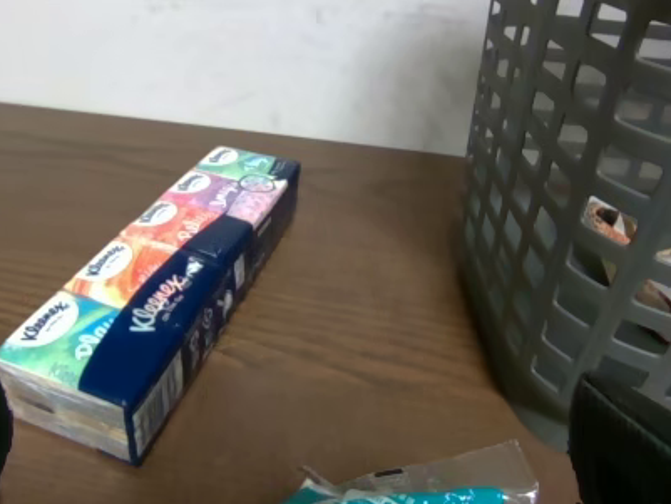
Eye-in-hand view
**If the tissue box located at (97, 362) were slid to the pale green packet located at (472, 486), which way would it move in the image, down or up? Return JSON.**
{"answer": "down"}

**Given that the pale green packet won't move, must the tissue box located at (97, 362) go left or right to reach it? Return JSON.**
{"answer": "right"}

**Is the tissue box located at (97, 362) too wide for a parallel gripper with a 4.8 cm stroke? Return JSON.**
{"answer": true}

